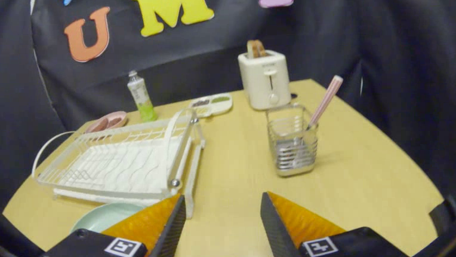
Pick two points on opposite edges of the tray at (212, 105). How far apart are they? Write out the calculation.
True size ≈ 13.0 cm
Edges: (196, 109), (231, 101)
Size in pixels = √((231 − 196)² + (109 − 101)²) = 36 px
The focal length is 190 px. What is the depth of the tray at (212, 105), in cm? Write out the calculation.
Depth = focal length × true size / size in pixels = 190 × 13.0 / 36 = 68.6 cm
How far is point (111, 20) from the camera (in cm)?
68.3
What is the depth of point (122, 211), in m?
0.248
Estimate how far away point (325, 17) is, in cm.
71.1
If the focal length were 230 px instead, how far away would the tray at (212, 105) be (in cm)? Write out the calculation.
Depth = focal length × true size / size in pixels = 230 × 13.0 / 36 = 83.1 cm
